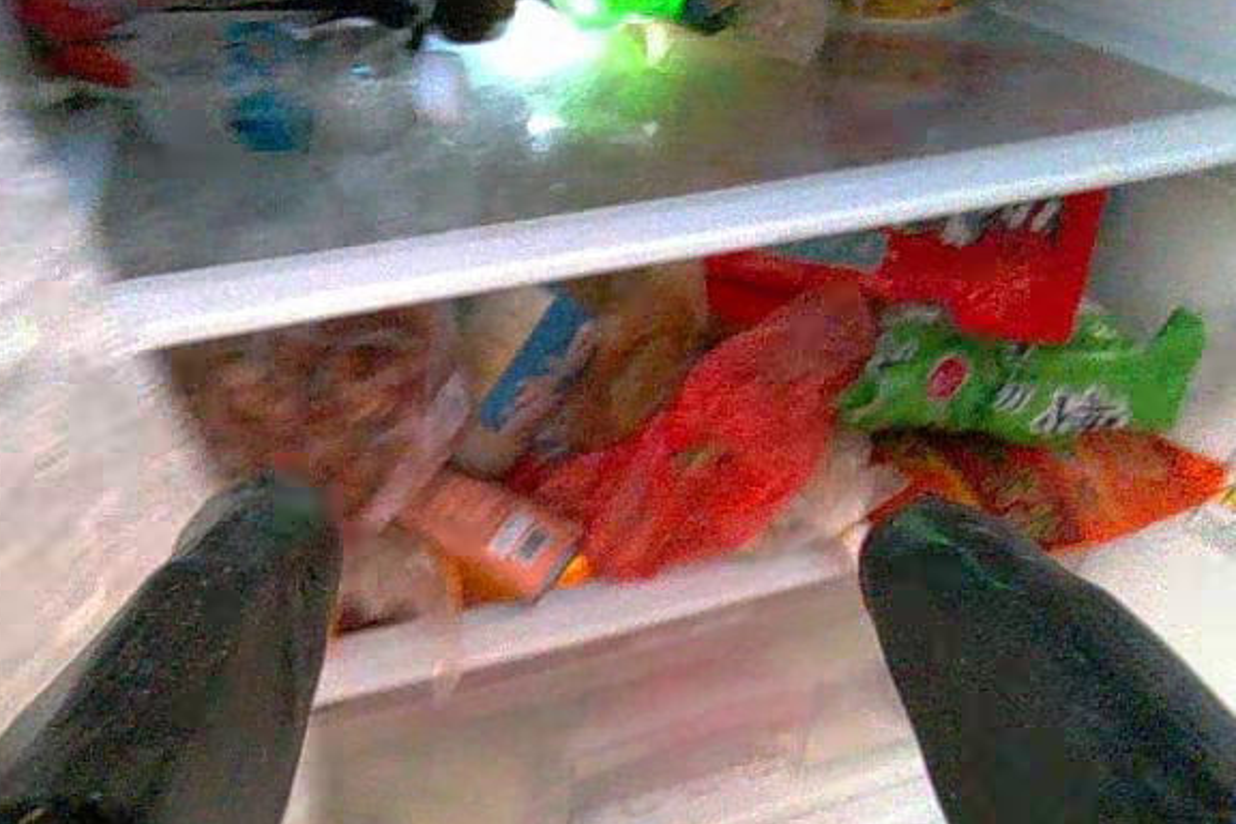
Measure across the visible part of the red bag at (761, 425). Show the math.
Actual size: about 16.5 cm
Edge pixels: (586, 534), (864, 362)
Size in the image = sqrt((864 - 586)^2 + (534 - 362)^2) = 327 px
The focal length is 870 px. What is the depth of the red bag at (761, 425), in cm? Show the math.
Distance = focal length * actual size / size in the image = 870 * 16.5 / 327 = 43.9 cm
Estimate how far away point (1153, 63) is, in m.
0.432
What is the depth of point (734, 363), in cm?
43.3
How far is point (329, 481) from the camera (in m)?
0.382
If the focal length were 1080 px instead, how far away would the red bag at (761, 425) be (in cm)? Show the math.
Distance = focal length * actual size / size in the image = 1080 * 16.5 / 327 = 54.5 cm
